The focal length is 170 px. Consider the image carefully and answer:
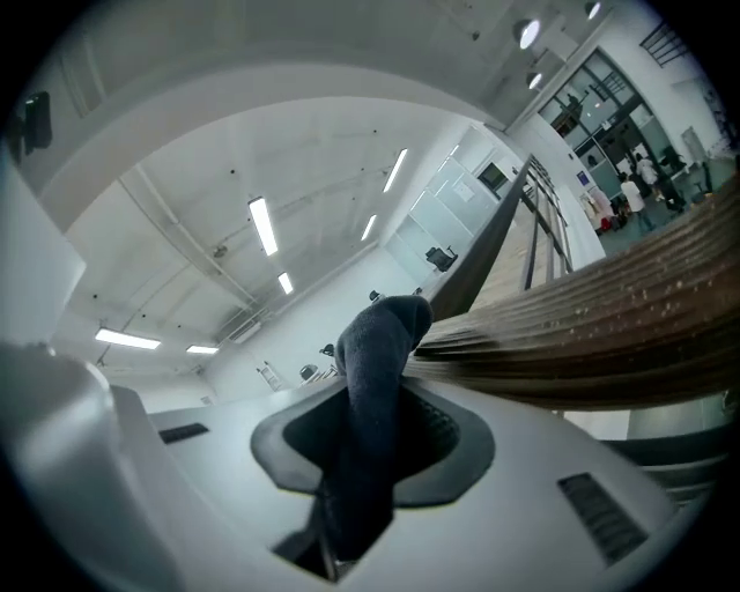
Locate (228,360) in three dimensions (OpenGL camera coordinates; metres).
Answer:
(-4.716, -2.334, -4.675)

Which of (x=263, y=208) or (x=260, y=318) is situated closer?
(x=263, y=208)

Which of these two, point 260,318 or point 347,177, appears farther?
point 260,318

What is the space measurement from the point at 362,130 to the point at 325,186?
61.59 inches

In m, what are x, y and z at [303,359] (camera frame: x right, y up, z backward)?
(-2.152, -2.235, -5.274)

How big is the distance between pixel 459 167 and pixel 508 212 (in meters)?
4.626

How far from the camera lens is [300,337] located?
5518mm

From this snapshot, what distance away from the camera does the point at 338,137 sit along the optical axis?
2.889 m

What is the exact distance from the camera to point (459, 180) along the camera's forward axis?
12.853ft

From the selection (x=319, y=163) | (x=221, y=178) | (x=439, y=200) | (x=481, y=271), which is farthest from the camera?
(x=439, y=200)

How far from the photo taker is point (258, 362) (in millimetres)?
4974

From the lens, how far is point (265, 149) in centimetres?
215.8

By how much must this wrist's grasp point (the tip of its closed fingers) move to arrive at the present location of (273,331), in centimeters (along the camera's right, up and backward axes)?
(-327.3, -134.3, -533.8)

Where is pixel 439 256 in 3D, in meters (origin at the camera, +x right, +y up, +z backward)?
(1.993, 0.974, -4.723)

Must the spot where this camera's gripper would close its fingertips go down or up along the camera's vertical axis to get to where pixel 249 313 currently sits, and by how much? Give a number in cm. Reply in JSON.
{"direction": "down", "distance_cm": 70.8}

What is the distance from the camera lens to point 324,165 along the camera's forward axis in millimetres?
3281

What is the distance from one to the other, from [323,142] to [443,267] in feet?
13.689

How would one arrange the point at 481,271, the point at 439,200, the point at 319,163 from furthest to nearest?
the point at 439,200, the point at 319,163, the point at 481,271

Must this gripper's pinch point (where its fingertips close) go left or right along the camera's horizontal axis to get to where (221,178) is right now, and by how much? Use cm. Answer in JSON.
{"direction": "left", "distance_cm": 232.6}

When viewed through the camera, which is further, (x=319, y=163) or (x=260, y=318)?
(x=260, y=318)

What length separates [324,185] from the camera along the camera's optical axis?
147.42 inches

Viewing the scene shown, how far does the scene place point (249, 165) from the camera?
2.176 meters

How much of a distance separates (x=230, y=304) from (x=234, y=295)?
14.60 inches

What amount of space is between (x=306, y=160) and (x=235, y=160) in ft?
4.588

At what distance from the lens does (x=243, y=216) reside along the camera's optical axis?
283.7cm

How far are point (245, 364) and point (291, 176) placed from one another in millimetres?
5687

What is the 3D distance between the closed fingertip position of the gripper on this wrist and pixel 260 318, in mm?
6337
